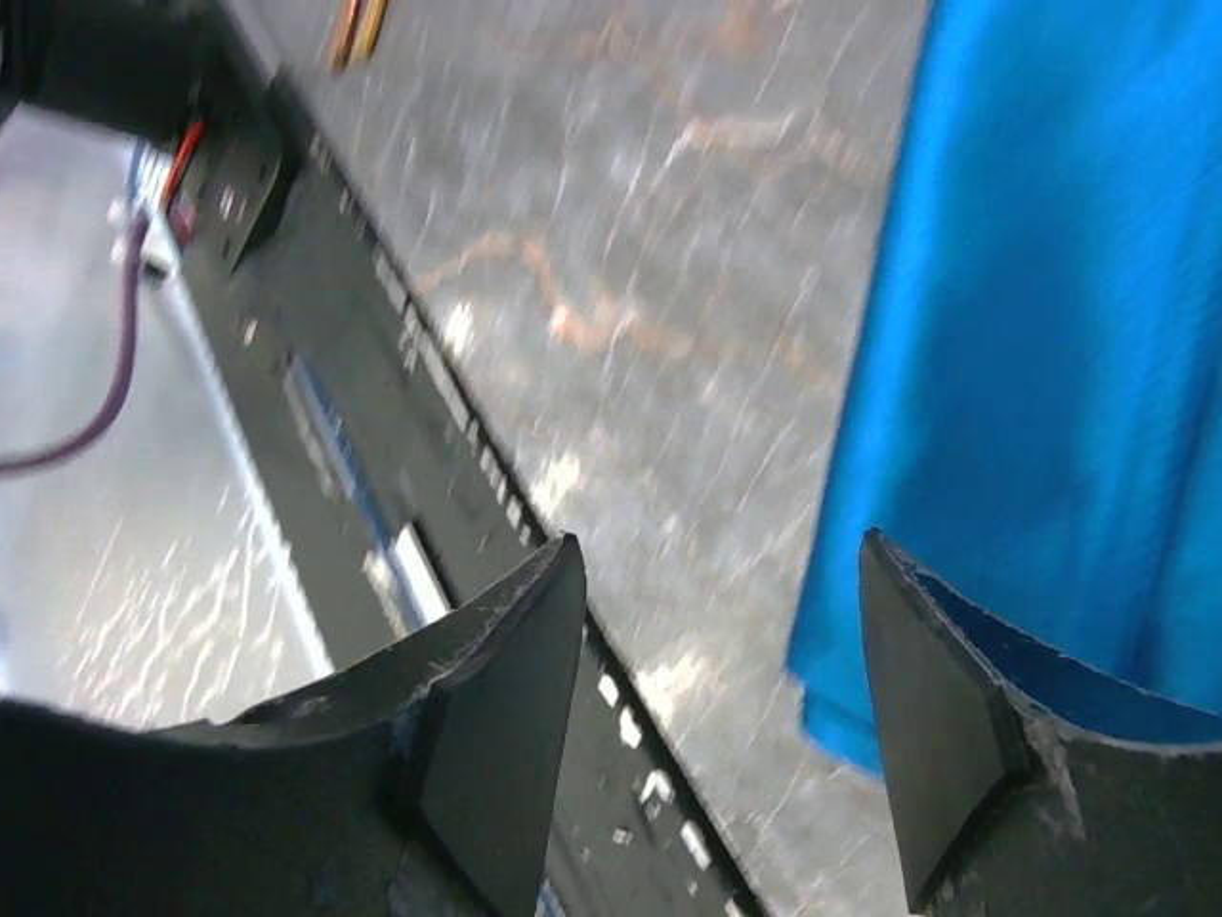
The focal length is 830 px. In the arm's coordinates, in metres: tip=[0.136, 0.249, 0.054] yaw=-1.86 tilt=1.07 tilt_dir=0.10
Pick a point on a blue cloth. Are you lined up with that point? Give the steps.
Blue cloth: pixel (1190, 425)
Spot straight below the gripper: (810, 547)
Offset right in the picture ~ 0.072 m
Offset up in the picture ~ 0.022 m
Picture right, in the arm's axes = (cos(yaw), sin(yaw)) = (cos(-1.86), sin(-1.86)) = (-0.285, -0.958)
Picture up, in the arm's axes = (-sin(yaw), cos(yaw)) = (0.958, -0.285)
Move = offset right * picture right + offset up * picture up = 0.072 * (-0.285, -0.958) + 0.022 * (0.958, -0.285) = (0.001, -0.075) m
Target = tip + move = (0.136, 0.249) + (0.001, -0.075) = (0.137, 0.174) m
Length of the move = sqrt(0.001**2 + (-0.075)**2) = 0.075 m
Lined up (within 0.02 m)? 0.075 >= 0.02, so no
